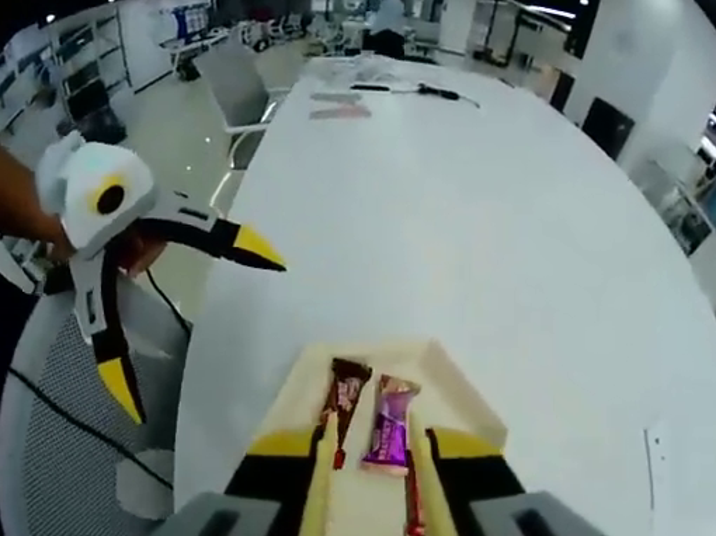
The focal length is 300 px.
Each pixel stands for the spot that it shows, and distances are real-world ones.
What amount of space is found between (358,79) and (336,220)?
0.699 m

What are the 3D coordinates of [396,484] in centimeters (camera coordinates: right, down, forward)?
(3.0, 18.3, 19.9)

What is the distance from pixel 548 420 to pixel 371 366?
0.671 ft

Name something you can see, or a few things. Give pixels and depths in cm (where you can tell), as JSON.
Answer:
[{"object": "dark red bar", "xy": [344, 390], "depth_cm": 24.0}, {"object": "cable", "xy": [441, 93]}, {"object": "plate", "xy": [469, 390], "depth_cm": 23.1}, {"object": "purple snack", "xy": [389, 424], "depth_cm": 22.0}]

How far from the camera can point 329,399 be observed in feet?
0.773

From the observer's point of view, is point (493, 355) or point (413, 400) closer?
point (413, 400)

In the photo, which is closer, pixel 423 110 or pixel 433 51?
pixel 423 110

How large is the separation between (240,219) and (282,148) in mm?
212

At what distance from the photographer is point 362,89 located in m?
0.781

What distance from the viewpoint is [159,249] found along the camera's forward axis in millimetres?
245

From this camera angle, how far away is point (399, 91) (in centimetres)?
80.6

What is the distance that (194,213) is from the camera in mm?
212

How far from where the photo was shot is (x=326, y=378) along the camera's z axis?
0.254m

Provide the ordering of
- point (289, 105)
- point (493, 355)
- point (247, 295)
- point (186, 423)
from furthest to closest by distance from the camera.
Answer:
point (289, 105), point (247, 295), point (493, 355), point (186, 423)

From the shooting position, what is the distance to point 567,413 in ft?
0.783

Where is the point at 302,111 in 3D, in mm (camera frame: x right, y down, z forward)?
(-143, -396, 661)

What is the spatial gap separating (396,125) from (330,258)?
16.95 inches

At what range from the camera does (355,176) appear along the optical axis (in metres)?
0.472
